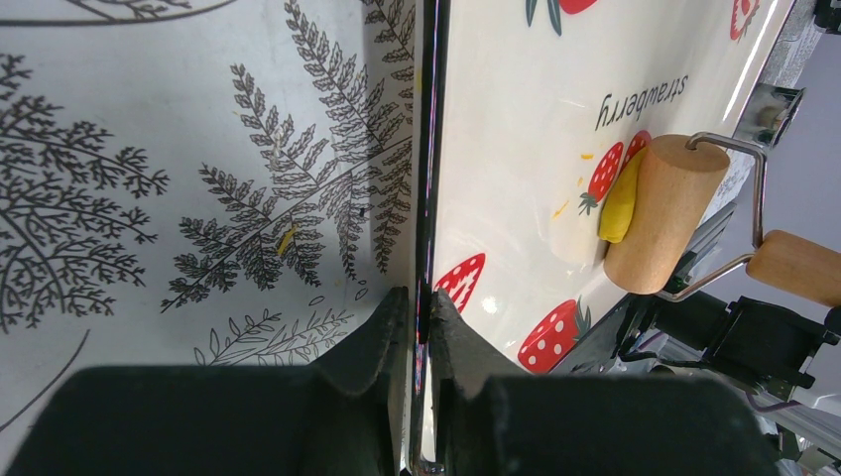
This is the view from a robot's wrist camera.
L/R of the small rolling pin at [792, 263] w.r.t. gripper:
right
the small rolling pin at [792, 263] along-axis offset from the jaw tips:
2.3 inches
